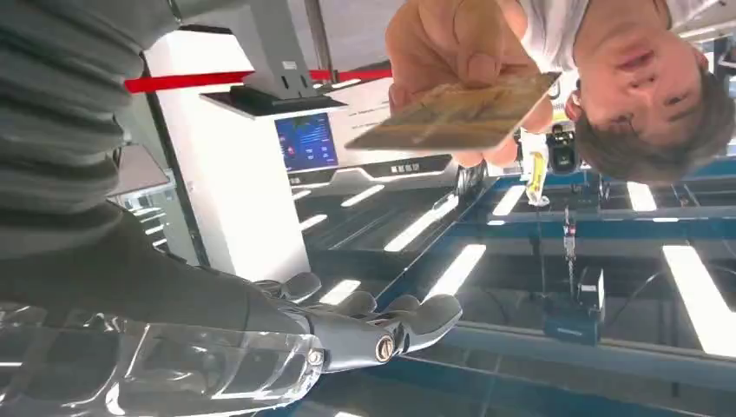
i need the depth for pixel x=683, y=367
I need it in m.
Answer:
1.83 m from the camera.
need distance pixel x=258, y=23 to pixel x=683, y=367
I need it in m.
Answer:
That's roughly 2.48 m.
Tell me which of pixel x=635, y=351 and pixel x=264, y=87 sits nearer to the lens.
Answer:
Going with pixel x=264, y=87.
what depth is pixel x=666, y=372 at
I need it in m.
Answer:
1.87 m, roughly.
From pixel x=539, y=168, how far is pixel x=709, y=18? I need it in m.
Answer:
Somewhere around 1.35 m.
